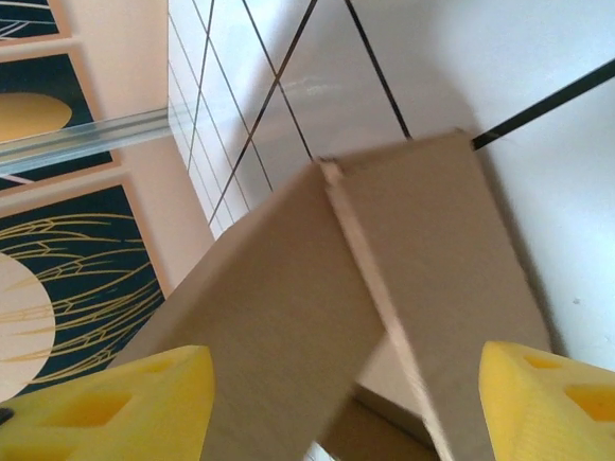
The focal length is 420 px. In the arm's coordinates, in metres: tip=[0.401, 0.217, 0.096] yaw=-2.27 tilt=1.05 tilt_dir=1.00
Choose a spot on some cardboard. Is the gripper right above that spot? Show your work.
Cardboard: at (381, 238)
Going straight down, the gripper lands at: (573, 246)
Gap right in the image ≈ -0.027 m
Gap up in the image ≈ 0.006 m
Image right, in the arm's axes = (cos(yaw), sin(yaw)) = (cos(-2.27), sin(-2.27)) = (-0.644, -0.765)
Image up, in the arm's axes = (-sin(yaw), cos(yaw)) = (0.765, -0.644)
Move = gap right × image right + gap up × image up = -0.027 × (-0.644, -0.765) + 0.006 × (0.765, -0.644) = (0.022, 0.017) m
Goal = tip + move = (0.401, 0.217) + (0.022, 0.017) = (0.423, 0.234) m
Length of the move = √(0.022² + 0.017²) = 0.028 m
Lined up (within 0.02 m)? 0.028 ≥ 0.02, so no
